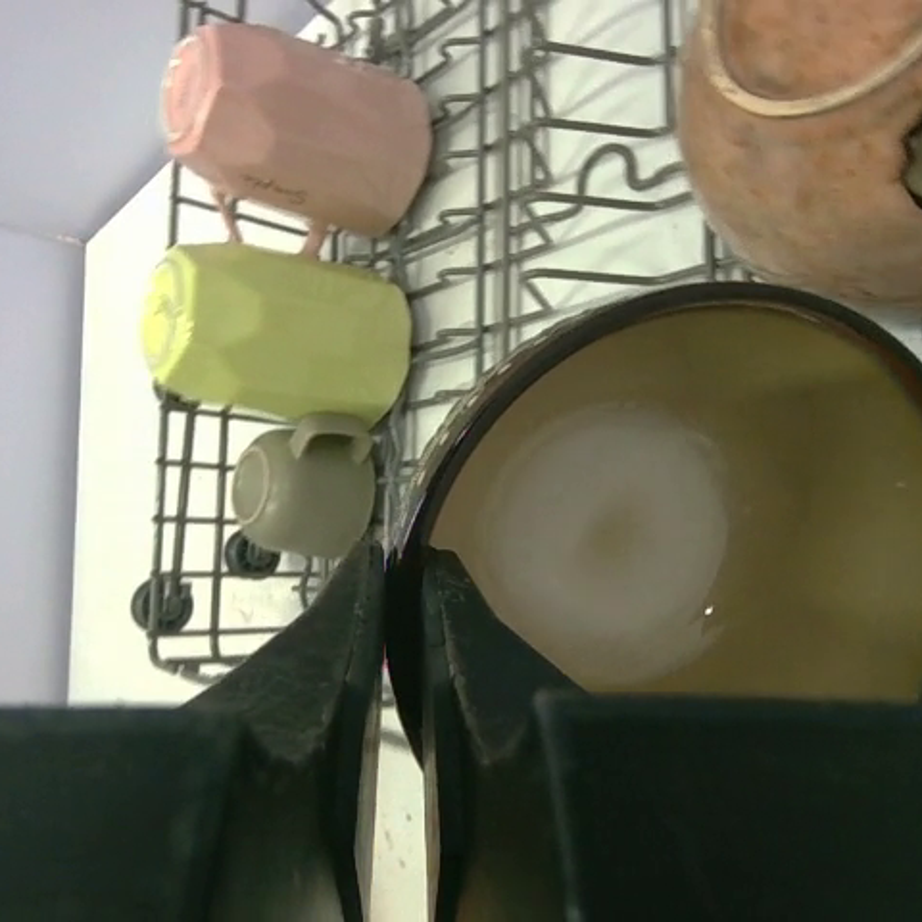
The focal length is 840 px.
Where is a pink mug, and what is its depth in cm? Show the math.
Location: (296, 123)
Edge pixels: (164, 101), (420, 186)
Size in the image = sqrt((420 - 164)**2 + (186 - 101)**2) = 270 px
Real size ~ 12.5 cm
Distance from the camera = focal length * real size / size in the image = 840 * 12.5 / 270 = 38.9 cm
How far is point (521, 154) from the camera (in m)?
0.379
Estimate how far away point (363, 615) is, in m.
0.108
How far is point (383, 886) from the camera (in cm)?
40.2
